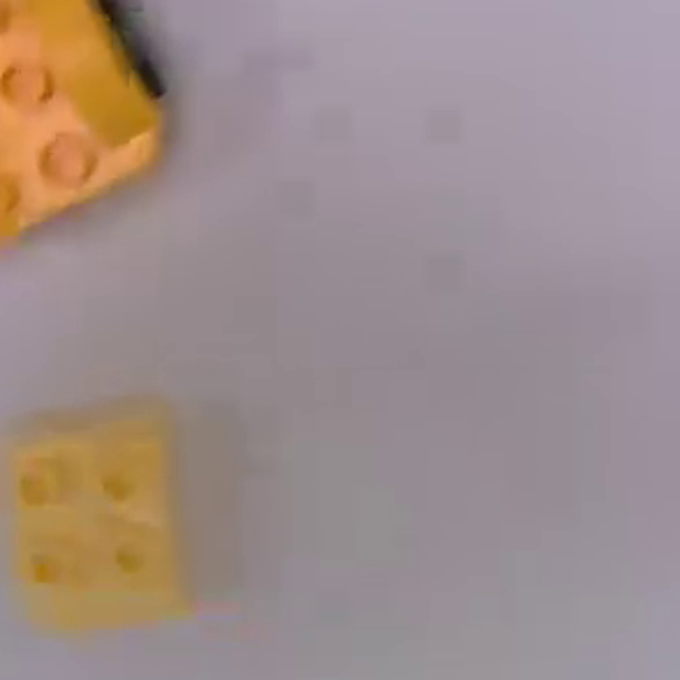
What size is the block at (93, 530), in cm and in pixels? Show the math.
Real span ≈ 4.2 cm
Edge pixels: (82, 414), (104, 628)
Span in pixels = sqrt((104 - 82)^2 + (628 - 414)^2) = 215 px
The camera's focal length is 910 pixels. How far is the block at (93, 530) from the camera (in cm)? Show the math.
Distance = focal length * real span / span in pixels = 910 * 4.2 / 215 = 17.8 cm
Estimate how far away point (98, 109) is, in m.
0.154
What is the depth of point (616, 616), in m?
0.197
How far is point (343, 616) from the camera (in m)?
0.197
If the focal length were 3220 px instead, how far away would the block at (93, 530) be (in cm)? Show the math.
Distance = focal length * real span / span in pixels = 3220 * 4.2 / 215 = 62.9 cm
